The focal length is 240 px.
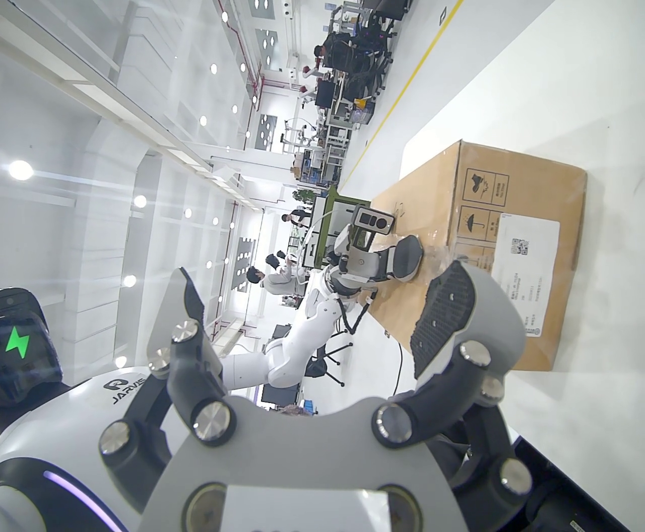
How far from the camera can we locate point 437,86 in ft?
6.751

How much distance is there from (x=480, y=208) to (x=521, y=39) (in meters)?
0.383

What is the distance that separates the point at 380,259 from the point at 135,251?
563.3 centimetres

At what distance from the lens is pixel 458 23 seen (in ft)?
5.945

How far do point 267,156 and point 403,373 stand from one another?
5.686 m

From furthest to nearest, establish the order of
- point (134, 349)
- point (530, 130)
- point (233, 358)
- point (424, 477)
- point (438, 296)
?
point (134, 349) → point (233, 358) → point (530, 130) → point (438, 296) → point (424, 477)

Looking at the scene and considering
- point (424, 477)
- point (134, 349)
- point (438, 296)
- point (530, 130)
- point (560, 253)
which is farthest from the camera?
point (134, 349)

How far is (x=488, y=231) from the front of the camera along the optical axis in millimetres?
248

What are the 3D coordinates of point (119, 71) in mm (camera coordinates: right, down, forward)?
(-2914, -2807, 3336)

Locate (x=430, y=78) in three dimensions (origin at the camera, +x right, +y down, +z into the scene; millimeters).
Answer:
(1147, -1750, 2222)

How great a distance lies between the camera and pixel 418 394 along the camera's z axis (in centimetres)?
6.4

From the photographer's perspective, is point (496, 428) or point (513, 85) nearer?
point (496, 428)

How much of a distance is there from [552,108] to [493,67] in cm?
21.8

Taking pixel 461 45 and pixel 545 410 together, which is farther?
pixel 461 45

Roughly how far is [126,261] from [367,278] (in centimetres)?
566.6

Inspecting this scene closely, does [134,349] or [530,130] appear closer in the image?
[530,130]

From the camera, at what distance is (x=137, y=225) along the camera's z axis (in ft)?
15.226

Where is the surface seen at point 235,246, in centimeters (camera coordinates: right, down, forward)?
(-234.7, -31.0, 715.9)

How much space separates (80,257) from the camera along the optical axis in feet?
12.717

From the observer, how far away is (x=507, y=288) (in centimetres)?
24.9

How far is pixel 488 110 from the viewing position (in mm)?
435

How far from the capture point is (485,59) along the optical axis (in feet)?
4.730

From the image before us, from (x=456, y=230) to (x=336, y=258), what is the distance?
0.161 metres
